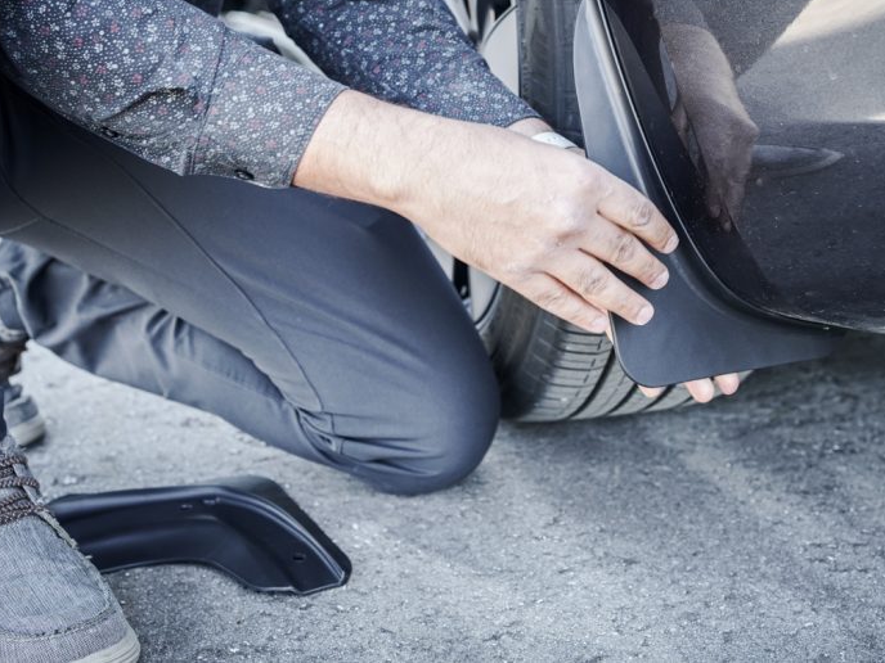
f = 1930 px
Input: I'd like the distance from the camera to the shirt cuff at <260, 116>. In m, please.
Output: 1.32 m
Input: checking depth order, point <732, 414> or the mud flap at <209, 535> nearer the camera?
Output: the mud flap at <209, 535>
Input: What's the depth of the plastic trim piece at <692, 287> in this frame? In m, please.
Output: 1.32 m
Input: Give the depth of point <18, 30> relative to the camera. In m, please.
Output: 1.35 m
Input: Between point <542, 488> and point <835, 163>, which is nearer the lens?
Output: point <835, 163>
